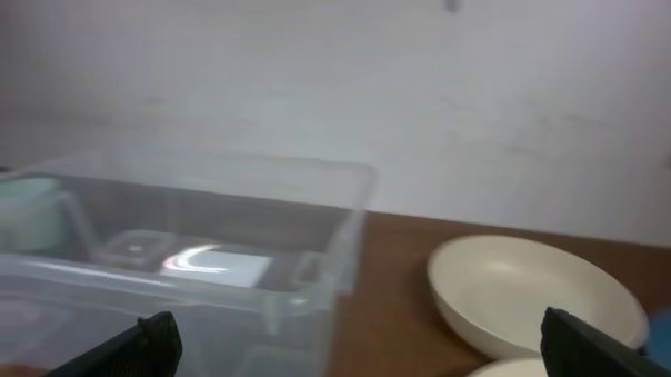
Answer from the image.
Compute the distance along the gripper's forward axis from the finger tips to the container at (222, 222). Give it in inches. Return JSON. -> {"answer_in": 14.5}
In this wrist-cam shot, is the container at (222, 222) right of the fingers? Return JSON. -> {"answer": false}
